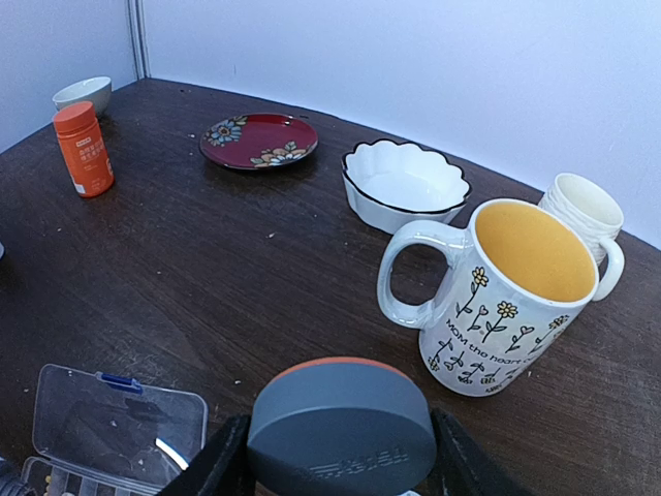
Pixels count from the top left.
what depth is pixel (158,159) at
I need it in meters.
0.421 m
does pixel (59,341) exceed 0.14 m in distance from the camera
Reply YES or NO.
YES
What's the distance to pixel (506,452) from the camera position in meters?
0.199 m
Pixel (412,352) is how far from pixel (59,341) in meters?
0.293 m
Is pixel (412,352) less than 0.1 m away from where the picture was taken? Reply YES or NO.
NO
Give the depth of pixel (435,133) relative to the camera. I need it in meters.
0.519 m
